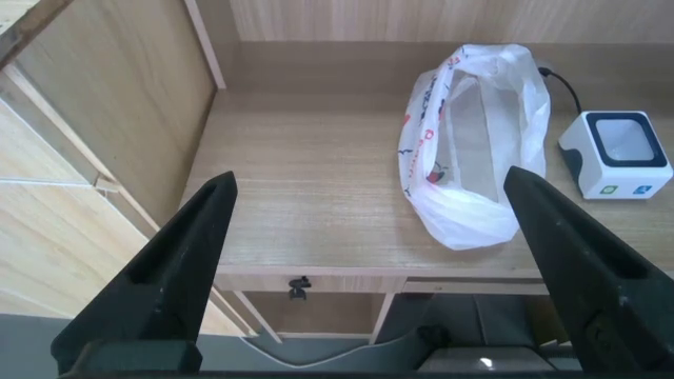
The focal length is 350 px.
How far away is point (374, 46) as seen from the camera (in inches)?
26.84

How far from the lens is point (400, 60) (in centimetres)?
65.8

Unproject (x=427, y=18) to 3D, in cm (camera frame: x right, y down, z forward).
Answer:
(17.0, -33.3, 64.7)

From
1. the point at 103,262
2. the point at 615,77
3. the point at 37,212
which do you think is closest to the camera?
the point at 37,212

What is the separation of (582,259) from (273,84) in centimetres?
59.8

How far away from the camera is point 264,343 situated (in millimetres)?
1043

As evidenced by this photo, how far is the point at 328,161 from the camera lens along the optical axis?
0.523m

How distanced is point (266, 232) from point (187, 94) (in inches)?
9.91

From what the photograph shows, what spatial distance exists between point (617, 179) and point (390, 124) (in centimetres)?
31.6

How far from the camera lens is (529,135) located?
1.586 ft

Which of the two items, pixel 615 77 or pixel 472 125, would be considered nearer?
pixel 472 125

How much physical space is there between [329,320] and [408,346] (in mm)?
264

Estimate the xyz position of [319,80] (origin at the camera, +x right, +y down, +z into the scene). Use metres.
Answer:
(-0.029, -0.209, 0.626)

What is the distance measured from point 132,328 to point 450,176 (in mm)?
488

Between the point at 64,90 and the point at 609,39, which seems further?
the point at 609,39

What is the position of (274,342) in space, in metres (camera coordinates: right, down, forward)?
(-0.183, 0.433, 1.045)

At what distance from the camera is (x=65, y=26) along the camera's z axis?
308mm

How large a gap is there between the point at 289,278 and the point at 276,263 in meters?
0.050

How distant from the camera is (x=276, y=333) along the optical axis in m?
0.933

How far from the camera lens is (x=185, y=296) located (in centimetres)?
9.0

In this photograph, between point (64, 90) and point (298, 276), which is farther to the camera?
point (298, 276)

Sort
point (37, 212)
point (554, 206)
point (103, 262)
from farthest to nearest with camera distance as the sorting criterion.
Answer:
point (103, 262) → point (37, 212) → point (554, 206)

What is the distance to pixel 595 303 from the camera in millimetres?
83
